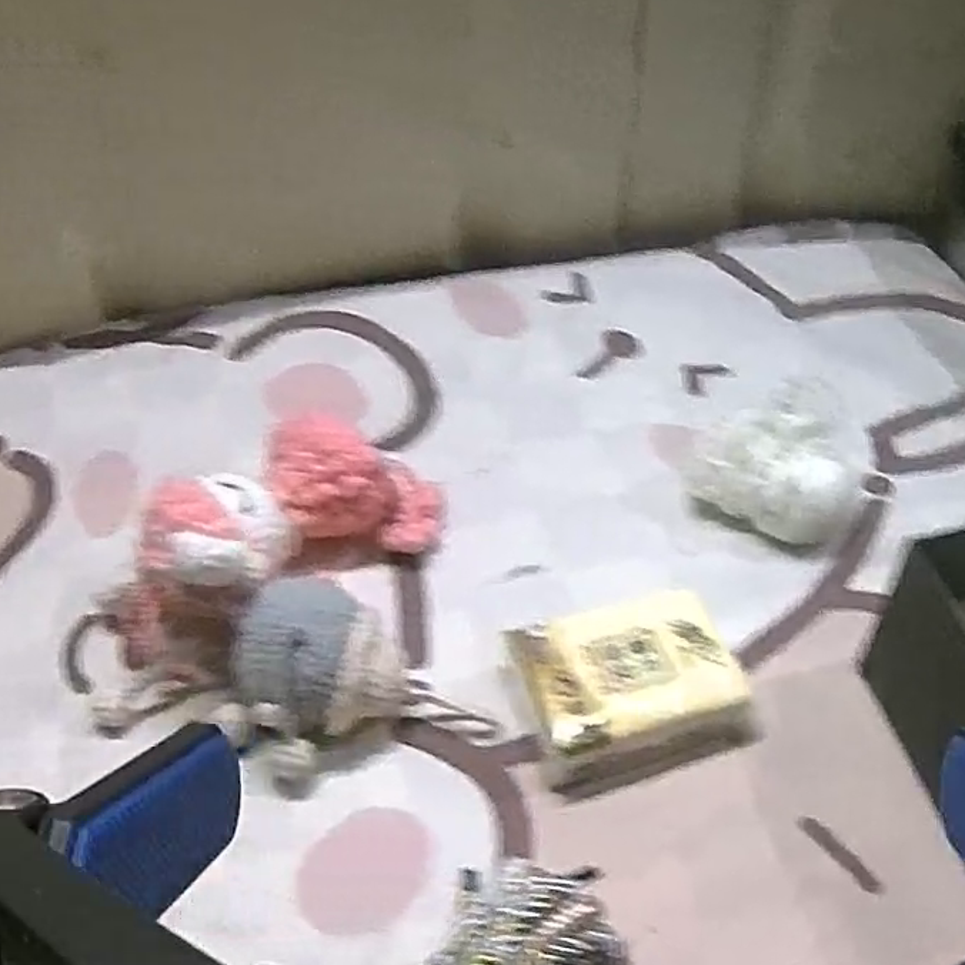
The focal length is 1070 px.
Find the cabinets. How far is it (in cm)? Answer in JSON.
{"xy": [309, 46], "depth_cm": 44.0}
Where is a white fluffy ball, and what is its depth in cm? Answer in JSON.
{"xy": [772, 467], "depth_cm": 42.5}
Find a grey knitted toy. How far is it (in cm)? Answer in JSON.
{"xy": [309, 653], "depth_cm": 33.4}
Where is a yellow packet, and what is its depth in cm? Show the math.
Pixel: (630, 681)
Edge pixels: (532, 717), (733, 659)
Size in the image = sqrt((733 - 532)^2 + (717 - 659)^2) = 209 px
Real size: about 7.3 cm
Depth = focal length * real size / size in the image = 1070 * 7.3 / 209 = 37.4 cm
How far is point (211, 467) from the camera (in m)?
0.448
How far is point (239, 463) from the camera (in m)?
0.450
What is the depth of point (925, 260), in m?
0.600
